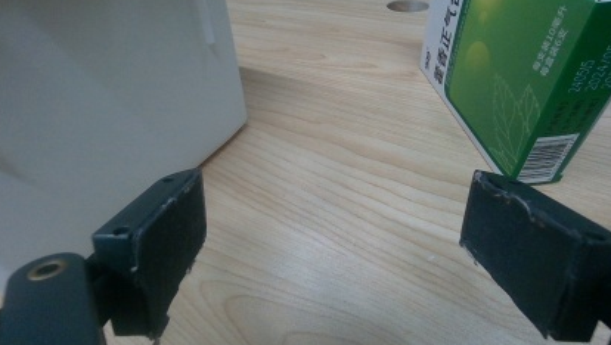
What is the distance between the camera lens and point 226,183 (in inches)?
7.32

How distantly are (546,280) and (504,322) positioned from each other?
0.071m

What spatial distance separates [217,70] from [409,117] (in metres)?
0.130

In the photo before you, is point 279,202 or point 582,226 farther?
point 279,202

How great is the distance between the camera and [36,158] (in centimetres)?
11.3

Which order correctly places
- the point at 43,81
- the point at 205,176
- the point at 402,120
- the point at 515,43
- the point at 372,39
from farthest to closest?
the point at 372,39 > the point at 402,120 > the point at 205,176 > the point at 515,43 > the point at 43,81

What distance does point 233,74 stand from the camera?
0.191 m

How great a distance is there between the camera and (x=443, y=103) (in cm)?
23.1

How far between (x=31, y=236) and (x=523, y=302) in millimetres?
162

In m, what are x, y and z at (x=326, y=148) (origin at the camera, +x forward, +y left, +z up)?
(0.204, -0.014, 0.015)

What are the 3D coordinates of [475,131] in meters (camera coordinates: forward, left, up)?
(0.192, -0.102, 0.024)

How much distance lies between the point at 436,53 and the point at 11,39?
235 mm

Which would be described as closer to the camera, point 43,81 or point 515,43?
point 43,81

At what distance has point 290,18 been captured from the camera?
1.252 ft

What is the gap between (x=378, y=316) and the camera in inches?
5.00

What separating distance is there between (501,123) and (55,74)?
0.197 meters

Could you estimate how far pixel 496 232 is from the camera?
0.080m

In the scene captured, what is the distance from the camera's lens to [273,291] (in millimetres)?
137

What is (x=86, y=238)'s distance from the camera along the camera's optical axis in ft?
0.462

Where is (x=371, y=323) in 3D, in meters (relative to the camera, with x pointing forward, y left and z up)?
(0.125, -0.026, -0.059)

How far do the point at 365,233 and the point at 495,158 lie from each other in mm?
86

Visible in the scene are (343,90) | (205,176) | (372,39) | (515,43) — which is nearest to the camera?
(515,43)

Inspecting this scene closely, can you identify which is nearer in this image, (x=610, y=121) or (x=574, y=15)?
(x=574, y=15)
